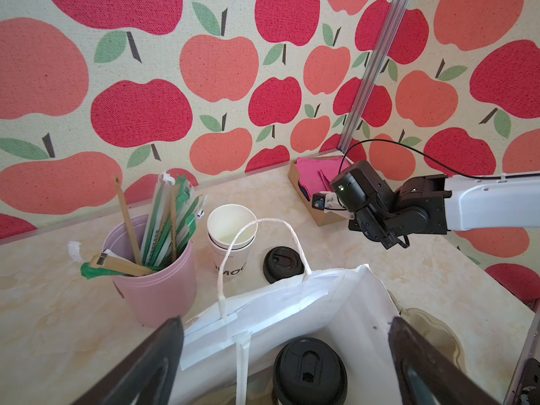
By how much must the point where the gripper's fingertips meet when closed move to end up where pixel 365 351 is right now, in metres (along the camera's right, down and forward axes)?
(0.102, 0.107, 0.154)

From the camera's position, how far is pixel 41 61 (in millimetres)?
368

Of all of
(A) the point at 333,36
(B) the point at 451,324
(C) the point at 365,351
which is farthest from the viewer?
(A) the point at 333,36

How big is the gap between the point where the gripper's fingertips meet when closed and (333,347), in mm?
267

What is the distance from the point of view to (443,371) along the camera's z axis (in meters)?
0.062

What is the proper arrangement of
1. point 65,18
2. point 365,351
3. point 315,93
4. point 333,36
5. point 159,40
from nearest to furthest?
point 365,351 < point 65,18 < point 159,40 < point 333,36 < point 315,93

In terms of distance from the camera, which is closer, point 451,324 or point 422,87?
point 451,324

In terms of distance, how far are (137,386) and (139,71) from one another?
50.8 cm

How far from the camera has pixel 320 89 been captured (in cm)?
71.5

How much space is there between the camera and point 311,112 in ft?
2.471

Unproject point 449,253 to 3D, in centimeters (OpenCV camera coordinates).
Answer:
(51.3, 13.5, 61.5)

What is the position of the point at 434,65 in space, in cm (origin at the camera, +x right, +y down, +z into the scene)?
(47.6, -37.0, 61.4)

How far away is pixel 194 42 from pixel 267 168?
15.60 inches

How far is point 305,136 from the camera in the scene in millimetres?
808

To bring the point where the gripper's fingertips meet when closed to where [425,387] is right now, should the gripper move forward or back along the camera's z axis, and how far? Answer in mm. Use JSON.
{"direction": "back", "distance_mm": 21}

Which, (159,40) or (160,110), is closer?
(159,40)

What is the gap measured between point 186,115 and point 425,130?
697 mm

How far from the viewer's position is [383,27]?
68.3 centimetres

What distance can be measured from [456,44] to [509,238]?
510 millimetres

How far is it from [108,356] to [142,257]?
147 millimetres

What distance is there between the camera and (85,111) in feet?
1.426

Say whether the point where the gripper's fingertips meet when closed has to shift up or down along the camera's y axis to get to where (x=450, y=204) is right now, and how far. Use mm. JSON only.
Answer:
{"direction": "up", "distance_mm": 47}

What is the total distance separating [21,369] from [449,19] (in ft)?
3.554

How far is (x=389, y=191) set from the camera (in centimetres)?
36.1

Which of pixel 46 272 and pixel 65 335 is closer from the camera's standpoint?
pixel 65 335

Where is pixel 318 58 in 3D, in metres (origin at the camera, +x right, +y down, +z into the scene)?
(0.141, -0.389, 0.639)

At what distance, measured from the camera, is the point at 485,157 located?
0.571 meters
